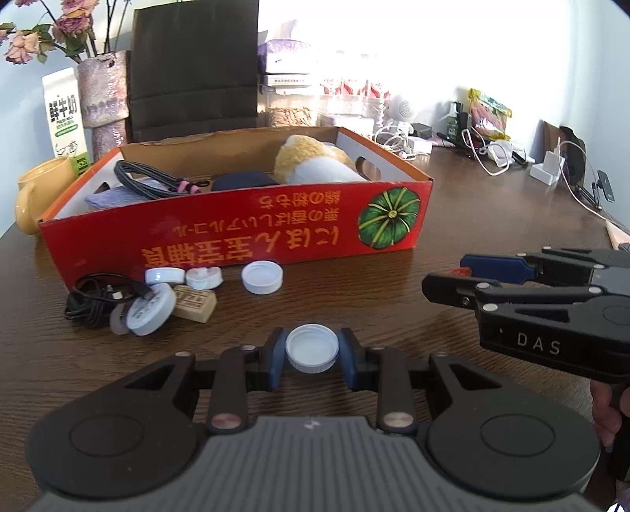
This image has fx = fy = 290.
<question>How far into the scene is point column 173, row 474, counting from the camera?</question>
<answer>3.9 cm.</answer>
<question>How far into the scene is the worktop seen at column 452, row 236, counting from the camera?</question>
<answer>30.1 cm.</answer>
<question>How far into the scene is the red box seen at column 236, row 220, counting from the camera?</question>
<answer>20.0 cm.</answer>
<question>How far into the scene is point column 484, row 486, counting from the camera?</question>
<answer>3.4 cm.</answer>
